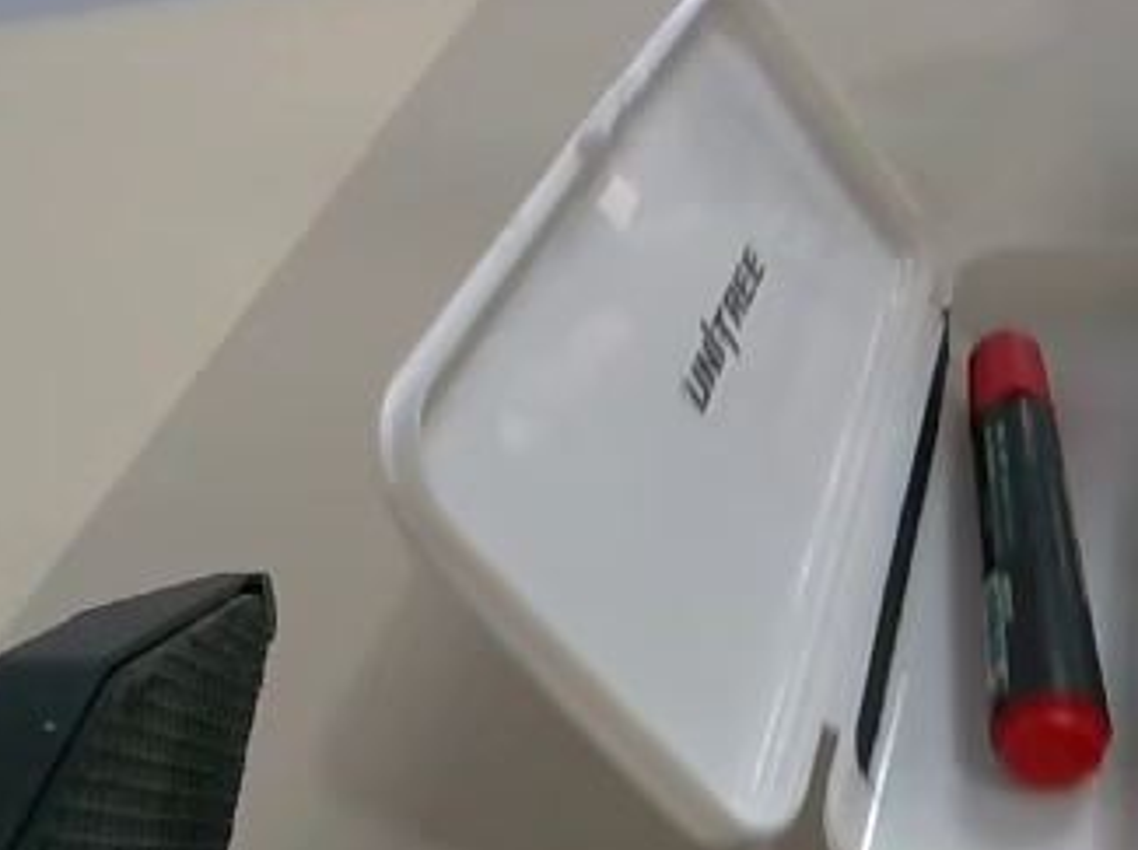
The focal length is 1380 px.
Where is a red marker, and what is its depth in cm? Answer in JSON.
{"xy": [1045, 669], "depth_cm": 21.0}
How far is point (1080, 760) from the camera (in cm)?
20.7
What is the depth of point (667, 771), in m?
0.177
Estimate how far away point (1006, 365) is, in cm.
27.6
